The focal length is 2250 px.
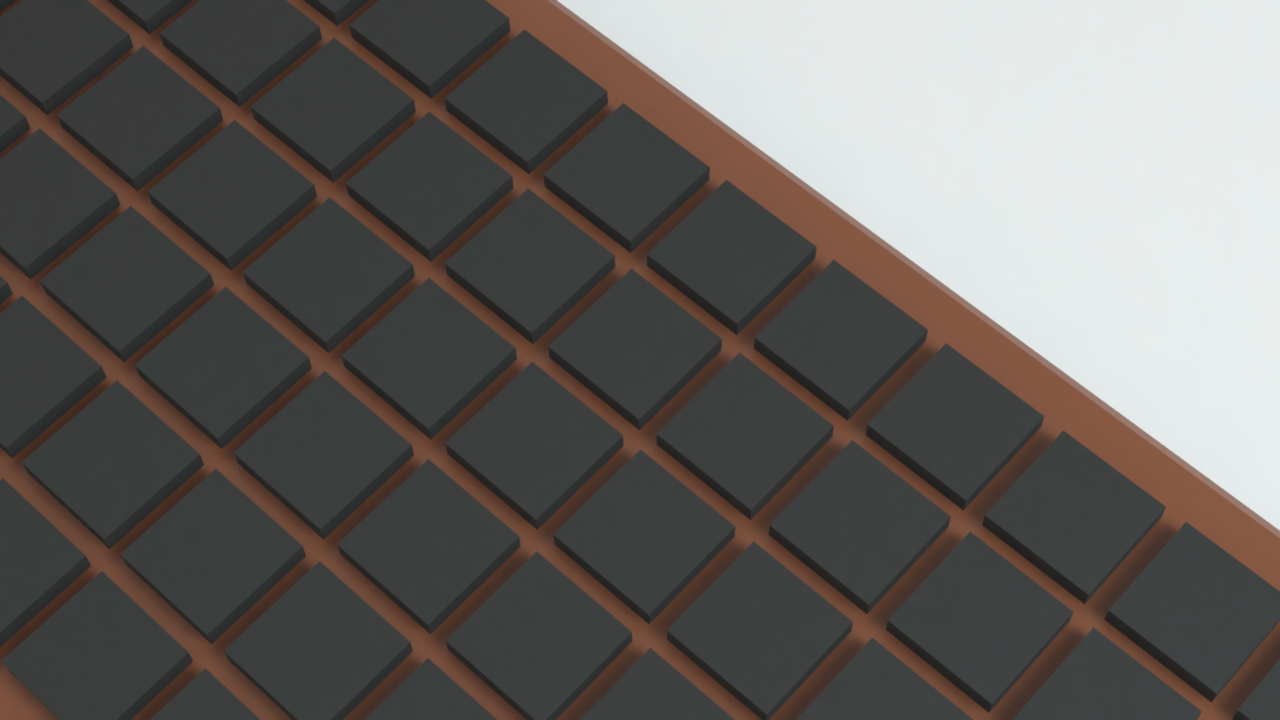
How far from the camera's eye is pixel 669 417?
11.42 inches

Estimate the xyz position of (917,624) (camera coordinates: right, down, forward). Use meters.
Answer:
(0.034, 0.032, 0.273)

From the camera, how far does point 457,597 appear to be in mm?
275

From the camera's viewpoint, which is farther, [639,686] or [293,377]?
[293,377]

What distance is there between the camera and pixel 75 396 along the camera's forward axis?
0.955 ft

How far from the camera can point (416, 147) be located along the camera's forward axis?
0.31 metres

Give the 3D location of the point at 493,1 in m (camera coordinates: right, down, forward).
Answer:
(-0.021, -0.052, 0.323)

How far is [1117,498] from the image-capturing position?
28.0cm

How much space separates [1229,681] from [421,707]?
9.7 cm

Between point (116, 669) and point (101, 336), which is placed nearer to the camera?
point (116, 669)

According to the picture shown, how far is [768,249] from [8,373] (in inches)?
3.96

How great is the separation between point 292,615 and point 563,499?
0.120 ft

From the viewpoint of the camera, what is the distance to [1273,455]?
30.2 centimetres

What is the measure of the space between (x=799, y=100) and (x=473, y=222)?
0.06m

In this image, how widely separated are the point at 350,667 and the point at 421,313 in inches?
1.96

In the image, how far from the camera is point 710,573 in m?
0.28

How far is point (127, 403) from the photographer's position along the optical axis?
0.29 meters

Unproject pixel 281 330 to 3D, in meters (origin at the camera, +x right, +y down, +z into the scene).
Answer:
(-0.047, -0.004, 0.297)

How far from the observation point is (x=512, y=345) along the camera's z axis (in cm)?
29.2

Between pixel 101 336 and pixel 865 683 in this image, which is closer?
pixel 865 683
